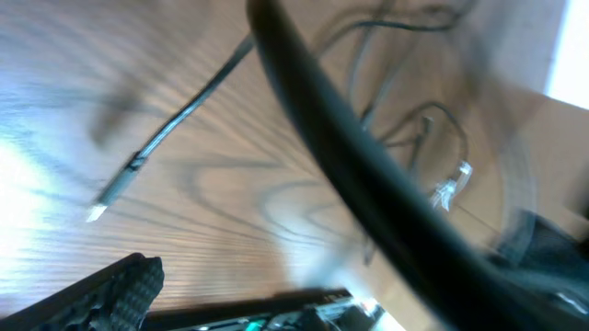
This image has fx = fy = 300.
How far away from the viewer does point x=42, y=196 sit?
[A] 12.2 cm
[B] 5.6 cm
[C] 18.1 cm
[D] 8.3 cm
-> C
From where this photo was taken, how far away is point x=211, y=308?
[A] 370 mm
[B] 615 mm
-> A
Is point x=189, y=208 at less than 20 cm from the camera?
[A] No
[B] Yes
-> A
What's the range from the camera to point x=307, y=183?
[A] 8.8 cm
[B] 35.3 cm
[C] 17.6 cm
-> B
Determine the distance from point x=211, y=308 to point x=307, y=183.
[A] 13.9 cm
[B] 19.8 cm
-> B
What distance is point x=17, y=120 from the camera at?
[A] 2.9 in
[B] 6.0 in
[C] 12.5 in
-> B
